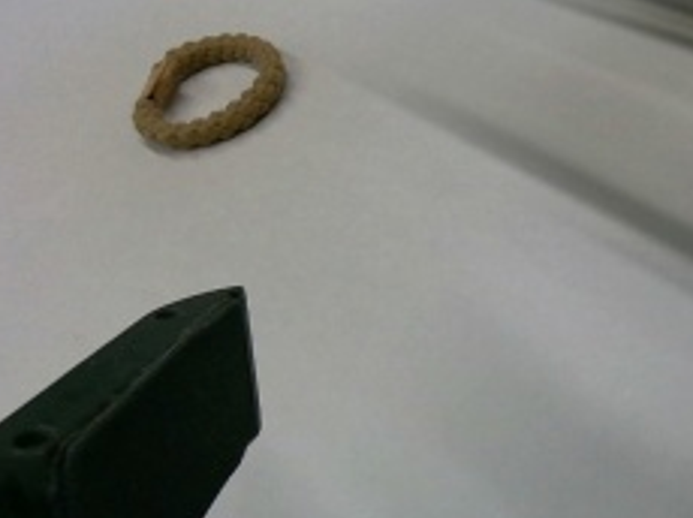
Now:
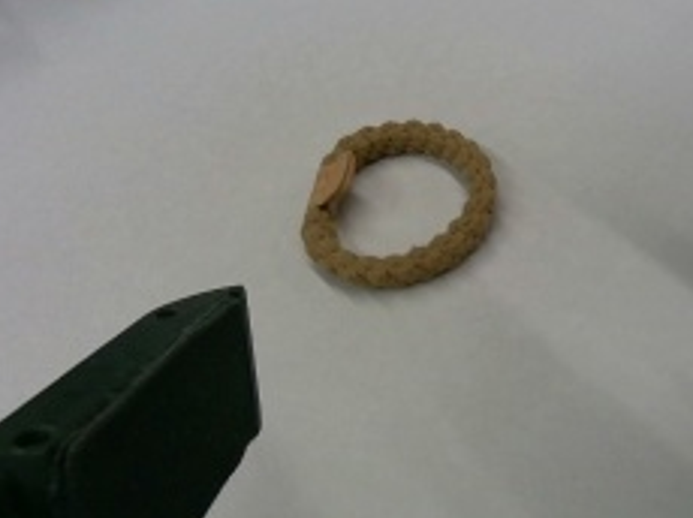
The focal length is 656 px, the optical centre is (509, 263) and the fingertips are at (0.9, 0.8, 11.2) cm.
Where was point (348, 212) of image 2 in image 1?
[174, 104]
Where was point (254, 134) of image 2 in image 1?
[106, 63]
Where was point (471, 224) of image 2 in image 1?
[258, 91]
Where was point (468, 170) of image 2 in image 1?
[263, 62]
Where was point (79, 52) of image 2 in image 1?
out of view
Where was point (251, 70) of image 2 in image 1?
[108, 21]
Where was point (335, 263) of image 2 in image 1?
[155, 130]
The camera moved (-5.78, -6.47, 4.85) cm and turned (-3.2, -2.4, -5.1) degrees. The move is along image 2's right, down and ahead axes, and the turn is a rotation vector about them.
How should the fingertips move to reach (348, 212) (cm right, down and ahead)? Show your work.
Match in image 1: (174, 104)
Lens distortion: small
With the camera's turn undone = (174, 104) rotated by (3.2, 2.4, 5.1) degrees = (220, 40)
Disparity in y = 40 - 212 = -172 px
Pixels from centre = 40 - 263 = -223 px
Depth = (focal length * move down - pixels from centre * move ahead) / disparity = (656 * (-6.47) - (-223) * 4.85) / (-172) = (-4244.32 - (-1081.55)) / (-172) = -3162.77 / (-172) = 18.4 cm
Right of the camera = (x - centre x) * depth / focal length = (348 - 509) * 18.4 / 656 = -4.5 cm
Down from the camera = (y - centre y) * depth / focal length = (212 - 263) * 18.4 / 656 = -1.4 cm
From the fingertips = (right, down, depth) - fingertips = (-4.5, -1.4, 18.4) - (0.9, 0.8, 11.2) = (-5.4, -2.2, 7.2) cm
Would closing now pinch that exact spot? no
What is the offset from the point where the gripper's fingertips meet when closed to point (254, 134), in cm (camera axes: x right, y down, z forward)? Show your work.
Match in image 1: (106, 63)
Lens distortion: small
With the camera's turn undone = (106, 63) rotated by (3.2, 2.4, 5.1) degrees = (156, -6)
Disparity in y = -6 - 134 = -140 px
Pixels from centre = -6 - 263 = -269 px
Depth = (focal length * move down - pixels from centre * move ahead) / disparity = (656 * (-6.47) - (-269) * 4.85) / (-140) = (-4244.32 - (-1304.65)) / (-140) = -2939.67 / (-140) = 21.0 cm
Right of the camera = (x - centre x) * depth / focal length = (254 - 509) * 21.0 / 656 = -8.2 cm
Down from the camera = (y - centre y) * depth / focal length = (134 - 263) * 21.0 / 656 = -4.1 cm
From the fingertips = (right, down, depth) - fingertips = (-8.2, -4.1, 21.0) - (0.9, 0.8, 11.2) = (-9.1, -4.9, 9.8) cm
Would closing now pinch that exact spot? no
